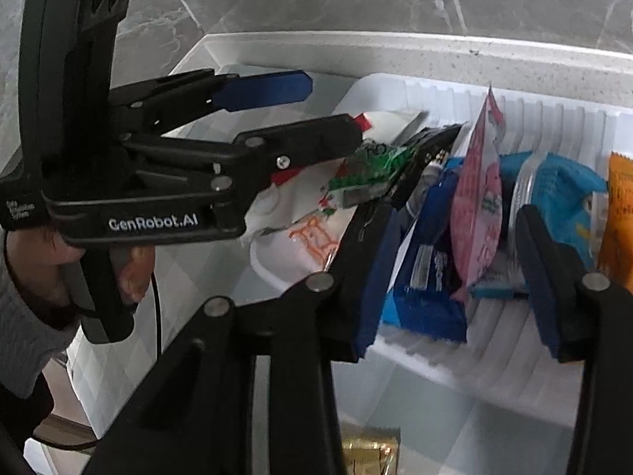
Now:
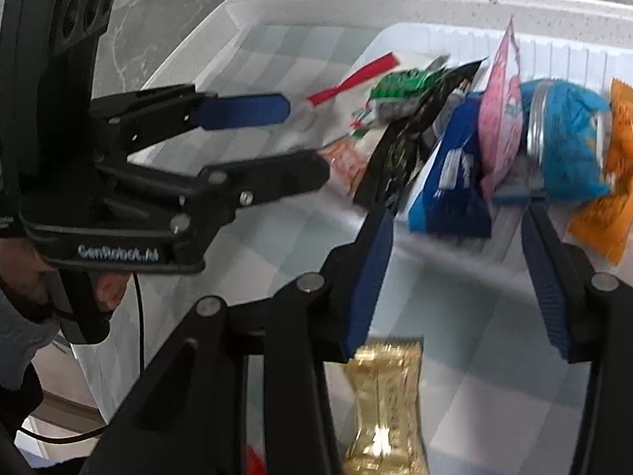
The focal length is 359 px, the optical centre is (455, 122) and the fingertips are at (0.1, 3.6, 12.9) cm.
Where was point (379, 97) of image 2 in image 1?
[340, 187]
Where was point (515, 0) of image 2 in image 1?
[499, 51]
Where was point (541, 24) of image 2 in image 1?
[530, 78]
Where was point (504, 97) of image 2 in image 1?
[481, 190]
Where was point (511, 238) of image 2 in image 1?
[491, 334]
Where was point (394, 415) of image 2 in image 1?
out of view
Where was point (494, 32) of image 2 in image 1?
[477, 88]
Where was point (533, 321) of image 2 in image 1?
[513, 419]
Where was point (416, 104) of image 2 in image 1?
[385, 186]
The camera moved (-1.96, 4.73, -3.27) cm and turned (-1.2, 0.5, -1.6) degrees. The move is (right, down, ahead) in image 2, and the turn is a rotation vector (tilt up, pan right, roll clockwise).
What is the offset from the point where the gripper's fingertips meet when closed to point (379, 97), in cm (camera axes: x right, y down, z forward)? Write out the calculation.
In image 1: (340, 187)
Lens distortion: small
With the camera's turn undone = (340, 187) rotated by (1.2, -0.5, 1.6) degrees = (335, 176)
Shift in y = 176 - 97 = 79 px
Pixels from centre = 176 - 122 = 54 px
Depth = (focal length * move down - pixels from centre * move ahead) / shift = (359 * 4.73 - 54 * (-3.27)) / 79 = (1698.07 - (-176.58)) / 79 = 1874.65 / 79 = 23.7 cm
Right of the camera = (x - centre x) * depth / focal length = (379 - 455) * 23.7 / 359 = -5.0 cm
Down from the camera = (y - centre y) * depth / focal length = (97 - 122) * 23.7 / 359 = -1.7 cm
Offset = (right, down, depth) - fingertips = (-5.0, -1.7, 23.7) - (0.1, 3.6, 12.9) = (-5.1, -5.3, 10.8) cm
If I closed now, would that point be between the fingertips? no
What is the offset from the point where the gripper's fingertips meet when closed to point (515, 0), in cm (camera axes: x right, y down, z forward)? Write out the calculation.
In image 1: (499, 51)
Lens distortion: too large to triangulate
Depth by eye ≈ 29.4 cm
Right of the camera ≈ 5.2 cm
Down from the camera ≈ -10.5 cm
Offset = (right, down, depth) - fingertips = (5.2, -10.5, 29.4) - (0.1, 3.6, 12.9) = (5.1, -14.1, 16.5) cm
If I closed now, would that point be between the fingertips? no
